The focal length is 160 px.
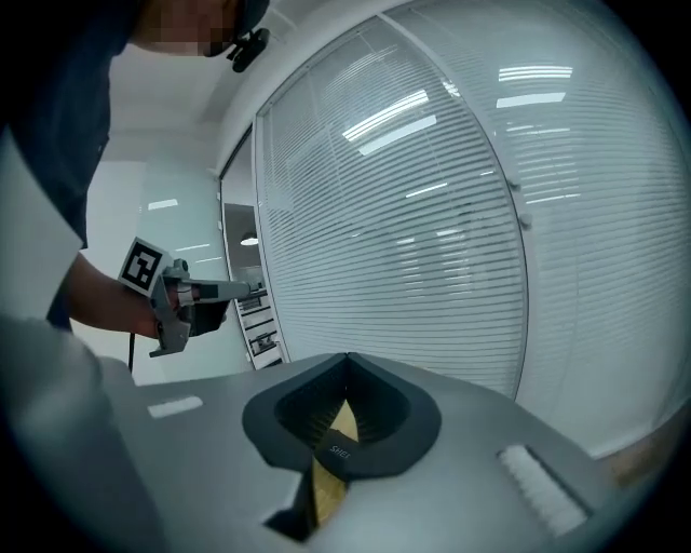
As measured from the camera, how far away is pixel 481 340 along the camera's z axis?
1.103 ft

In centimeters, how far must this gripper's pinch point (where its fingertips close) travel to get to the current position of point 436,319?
39.6

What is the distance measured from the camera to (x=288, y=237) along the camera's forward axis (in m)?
0.73

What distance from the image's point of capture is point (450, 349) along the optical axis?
387mm

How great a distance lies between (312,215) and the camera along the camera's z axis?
61.8cm

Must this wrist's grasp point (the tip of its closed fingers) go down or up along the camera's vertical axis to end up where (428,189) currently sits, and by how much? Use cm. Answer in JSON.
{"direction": "up", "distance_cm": 27.3}

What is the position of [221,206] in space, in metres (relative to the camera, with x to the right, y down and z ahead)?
(-1.328, -0.725, 1.412)

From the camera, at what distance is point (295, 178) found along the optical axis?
652 mm

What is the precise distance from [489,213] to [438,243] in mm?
144

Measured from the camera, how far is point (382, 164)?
1.392ft

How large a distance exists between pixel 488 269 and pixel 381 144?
45.7 centimetres

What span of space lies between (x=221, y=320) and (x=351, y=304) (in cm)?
40.8

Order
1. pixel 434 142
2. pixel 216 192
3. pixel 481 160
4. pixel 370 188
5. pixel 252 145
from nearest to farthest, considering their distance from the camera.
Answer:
pixel 481 160
pixel 434 142
pixel 370 188
pixel 252 145
pixel 216 192

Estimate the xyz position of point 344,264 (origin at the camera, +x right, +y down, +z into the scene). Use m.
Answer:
(-0.006, -0.038, 0.560)

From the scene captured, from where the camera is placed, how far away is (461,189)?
32.0 cm

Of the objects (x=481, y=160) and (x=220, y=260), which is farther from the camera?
(x=220, y=260)

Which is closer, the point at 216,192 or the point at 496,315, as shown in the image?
the point at 496,315

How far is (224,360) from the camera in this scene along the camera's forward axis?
119.1 cm

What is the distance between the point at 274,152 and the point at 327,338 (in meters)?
0.99

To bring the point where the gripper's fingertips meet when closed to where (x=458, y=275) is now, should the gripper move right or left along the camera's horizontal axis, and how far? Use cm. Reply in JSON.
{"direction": "right", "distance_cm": 28.3}

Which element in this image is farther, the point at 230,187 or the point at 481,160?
the point at 230,187

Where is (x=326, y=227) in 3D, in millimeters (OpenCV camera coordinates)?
(-74, -175, 584)

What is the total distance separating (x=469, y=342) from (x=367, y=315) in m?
0.32

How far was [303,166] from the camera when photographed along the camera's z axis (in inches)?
24.05

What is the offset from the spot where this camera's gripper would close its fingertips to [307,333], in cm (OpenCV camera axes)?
(-18.4, 22.8, 64.4)

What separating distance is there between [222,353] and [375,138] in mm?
1839

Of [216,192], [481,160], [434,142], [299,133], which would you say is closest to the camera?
[481,160]
